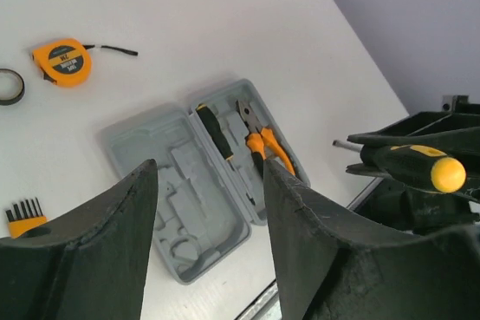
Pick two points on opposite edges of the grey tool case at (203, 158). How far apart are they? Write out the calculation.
Physical size ~ 20.0 cm
Opposite edges: (176, 107), (246, 238)
Size in pixels = sqrt((246 - 176)**2 + (238 - 107)**2) = 149 px
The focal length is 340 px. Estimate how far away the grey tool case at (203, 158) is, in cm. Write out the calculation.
Distance from the camera = focal length * physical size / size in pixels = 340 * 20.0 / 149 = 45.6 cm
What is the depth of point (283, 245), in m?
0.108
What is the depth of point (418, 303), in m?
0.044
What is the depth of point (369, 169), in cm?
23.7
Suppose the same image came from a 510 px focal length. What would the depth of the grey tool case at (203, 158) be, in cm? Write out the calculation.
Distance from the camera = focal length * physical size / size in pixels = 510 * 20.0 / 149 = 68.5 cm
